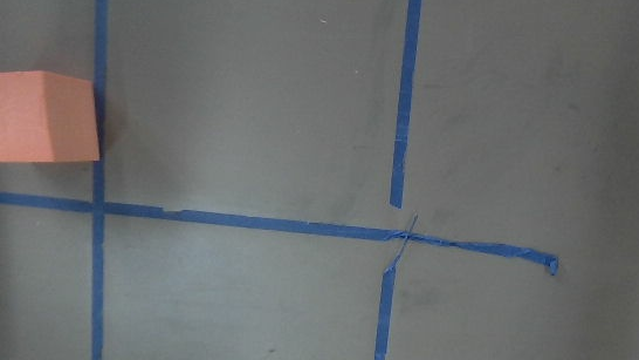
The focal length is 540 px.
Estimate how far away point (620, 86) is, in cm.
41.3
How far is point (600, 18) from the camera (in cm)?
40.6
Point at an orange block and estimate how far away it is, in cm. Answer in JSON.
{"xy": [48, 117], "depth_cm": 38.2}
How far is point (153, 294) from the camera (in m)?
0.461
